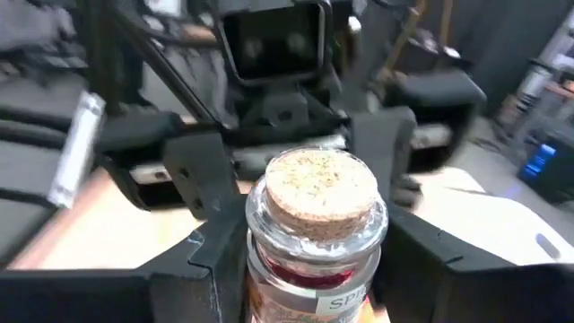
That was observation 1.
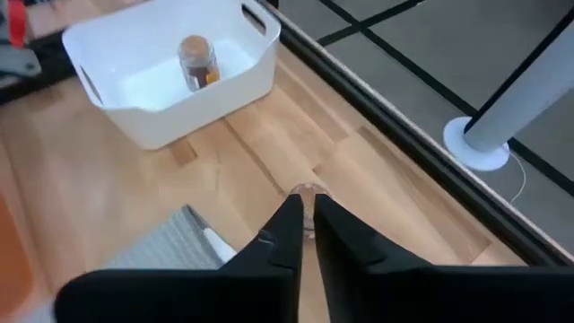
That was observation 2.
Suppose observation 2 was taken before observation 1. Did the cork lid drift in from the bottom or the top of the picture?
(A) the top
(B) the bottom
A
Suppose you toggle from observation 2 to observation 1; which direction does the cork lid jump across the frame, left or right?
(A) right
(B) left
A
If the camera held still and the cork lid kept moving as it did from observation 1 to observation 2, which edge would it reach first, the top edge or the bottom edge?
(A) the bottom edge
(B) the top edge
B
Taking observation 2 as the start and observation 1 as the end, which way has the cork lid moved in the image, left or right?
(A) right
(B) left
A
